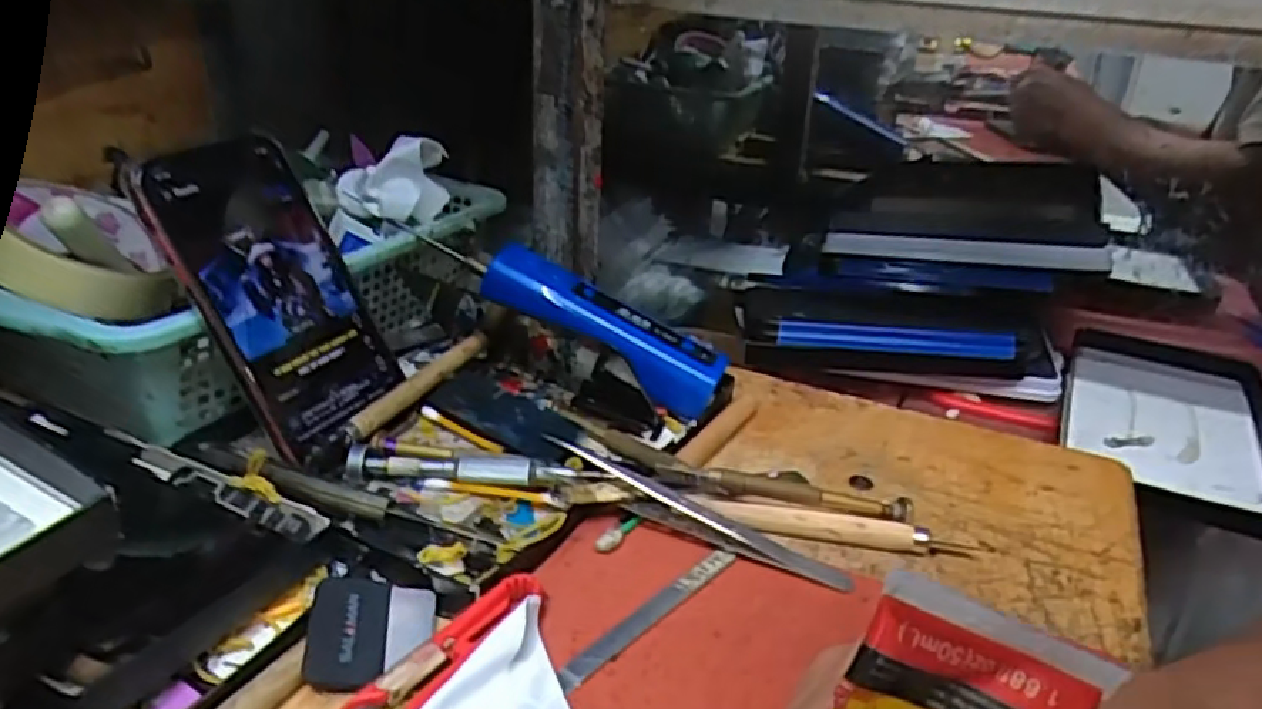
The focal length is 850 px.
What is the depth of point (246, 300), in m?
0.361
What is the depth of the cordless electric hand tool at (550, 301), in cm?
44.3
